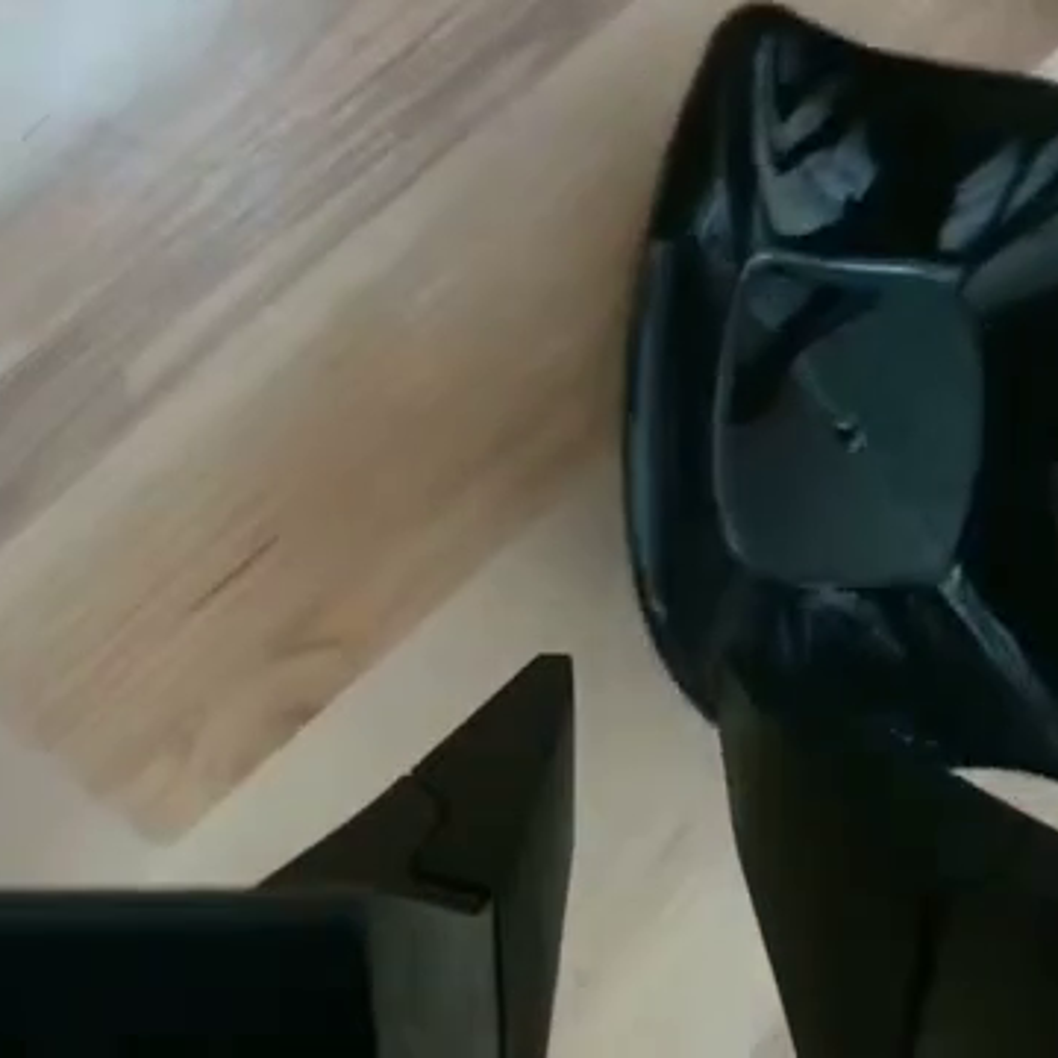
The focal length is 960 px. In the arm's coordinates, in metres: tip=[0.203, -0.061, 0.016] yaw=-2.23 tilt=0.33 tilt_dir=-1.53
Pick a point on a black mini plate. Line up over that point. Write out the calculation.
Black mini plate: pixel (915, 442)
Where the gripper would land: (647, 696)
Error right in the image ~ 0.034 m
Error up in the image ~ 0.029 m
Image right, in the arm's axes = (cos(yaw), sin(yaw)) = (cos(-2.23), sin(-2.23)) = (-0.612, -0.790)
Image up, in the arm's axes = (-sin(yaw), cos(yaw)) = (0.790, -0.612)
Move = error right * image right + error up * image up = 0.034 * (-0.612, -0.790) + 0.029 * (0.790, -0.612) = (0.002, -0.045) m
Target = tip + move = (0.203, -0.061) + (0.002, -0.045) = (0.205, -0.106) m
Length of the move = sqrt(0.002**2 + (-0.045)**2) = 0.045 m
Lined up to begin with (within 0.02 m)? 0.045 >= 0.02, so no
